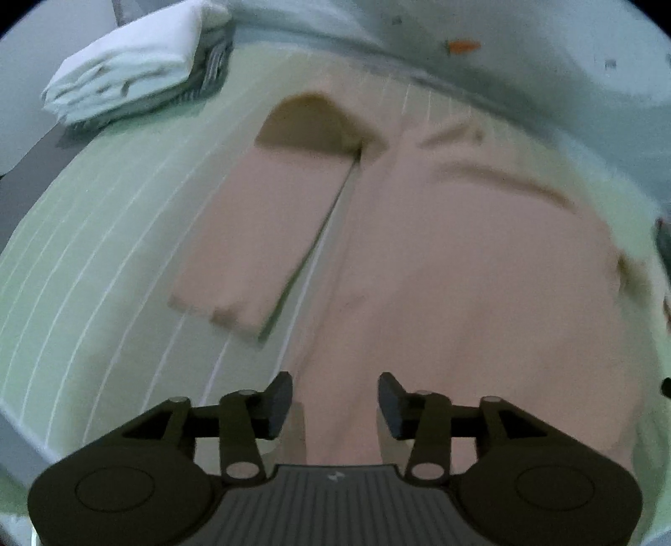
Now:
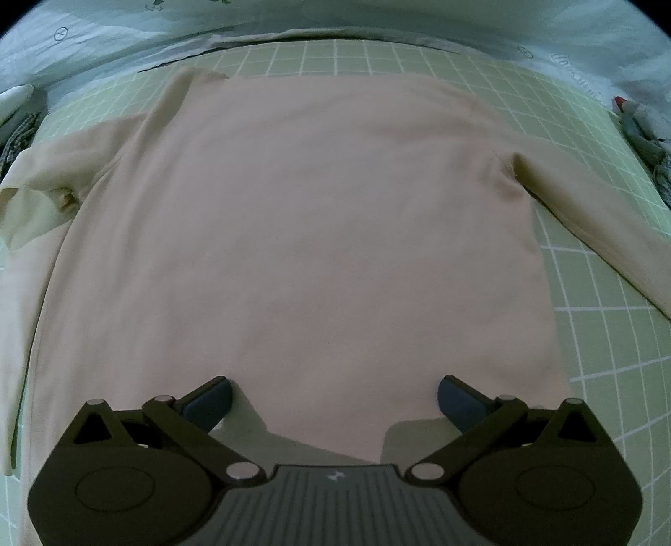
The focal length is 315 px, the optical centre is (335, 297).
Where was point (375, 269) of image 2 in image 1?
[556, 272]
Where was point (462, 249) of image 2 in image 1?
[584, 279]
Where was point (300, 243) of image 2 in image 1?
[527, 246]
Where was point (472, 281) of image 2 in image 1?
[588, 294]
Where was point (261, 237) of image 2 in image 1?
[510, 235]
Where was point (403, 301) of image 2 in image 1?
[566, 291]
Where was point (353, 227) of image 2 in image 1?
[546, 250]
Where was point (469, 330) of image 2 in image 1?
[587, 314]
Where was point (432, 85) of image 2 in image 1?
[565, 182]
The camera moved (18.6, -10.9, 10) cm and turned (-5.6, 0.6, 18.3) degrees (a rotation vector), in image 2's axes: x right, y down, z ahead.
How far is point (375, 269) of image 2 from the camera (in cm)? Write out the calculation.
Match in image 1: (556, 272)
Lens distortion: too large to triangulate
Depth by eye ~ 16.7 cm
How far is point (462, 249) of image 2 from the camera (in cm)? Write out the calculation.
Match in image 1: (584, 279)
Lens distortion: too large to triangulate
Depth by eye ~ 17.4 cm
